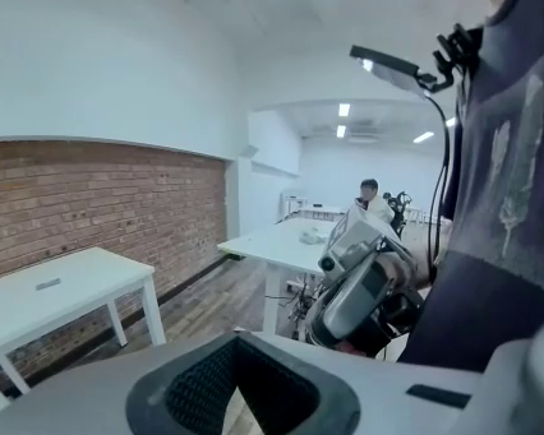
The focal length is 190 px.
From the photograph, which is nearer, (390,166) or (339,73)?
(339,73)

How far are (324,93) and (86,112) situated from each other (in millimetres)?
2272

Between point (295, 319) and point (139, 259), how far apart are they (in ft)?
4.58

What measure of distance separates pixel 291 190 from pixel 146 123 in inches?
196.22

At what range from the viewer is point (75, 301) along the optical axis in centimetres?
37.7

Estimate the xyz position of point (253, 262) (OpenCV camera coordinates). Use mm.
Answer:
(-256, 642, 2719)

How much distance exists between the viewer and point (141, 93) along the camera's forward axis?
3.491 ft

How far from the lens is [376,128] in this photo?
17.380ft

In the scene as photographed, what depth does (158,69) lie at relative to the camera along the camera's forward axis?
1.17m

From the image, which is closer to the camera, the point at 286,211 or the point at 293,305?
the point at 293,305

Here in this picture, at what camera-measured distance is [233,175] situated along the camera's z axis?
98.74 inches

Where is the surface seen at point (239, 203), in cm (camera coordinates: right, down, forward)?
(-43.0, -19.3, 257.1)

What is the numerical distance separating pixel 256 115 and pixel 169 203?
1.75 metres

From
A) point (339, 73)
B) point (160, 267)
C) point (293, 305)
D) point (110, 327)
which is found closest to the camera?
point (110, 327)

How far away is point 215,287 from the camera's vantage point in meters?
1.92

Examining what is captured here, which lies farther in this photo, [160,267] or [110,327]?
[160,267]

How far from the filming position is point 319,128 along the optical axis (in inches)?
225.42

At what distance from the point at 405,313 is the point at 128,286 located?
2.652ft

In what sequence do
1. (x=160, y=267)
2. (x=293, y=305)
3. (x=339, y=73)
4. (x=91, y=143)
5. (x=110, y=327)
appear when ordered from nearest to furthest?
(x=91, y=143) → (x=110, y=327) → (x=160, y=267) → (x=293, y=305) → (x=339, y=73)

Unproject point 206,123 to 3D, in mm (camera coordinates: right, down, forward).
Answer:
(-637, -987, 1826)

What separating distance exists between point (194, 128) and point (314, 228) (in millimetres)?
1418

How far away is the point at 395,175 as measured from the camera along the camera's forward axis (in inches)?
206.27

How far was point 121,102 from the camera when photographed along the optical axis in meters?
0.93
